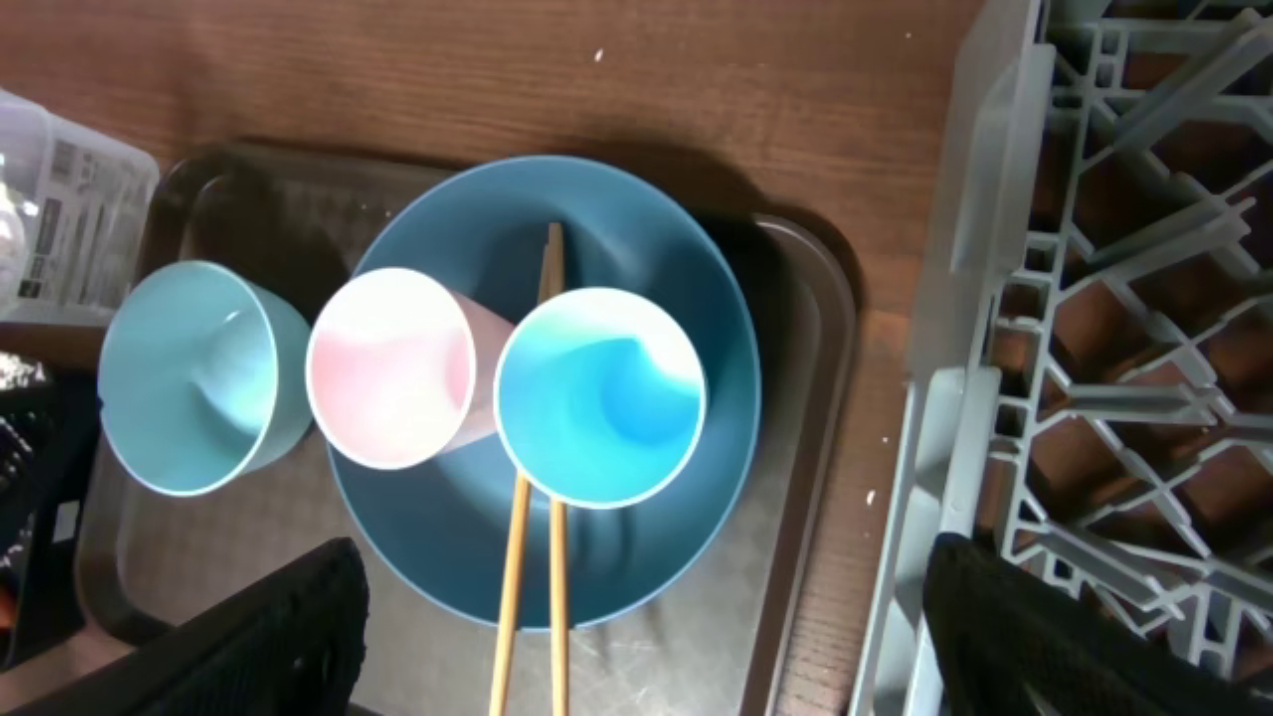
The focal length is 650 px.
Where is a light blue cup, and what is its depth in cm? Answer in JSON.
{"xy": [201, 374], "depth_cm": 37.9}
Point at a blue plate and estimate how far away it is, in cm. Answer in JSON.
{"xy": [466, 235], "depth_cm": 31.3}
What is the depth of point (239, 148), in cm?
38.4
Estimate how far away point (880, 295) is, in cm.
28.6
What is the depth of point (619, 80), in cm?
32.7
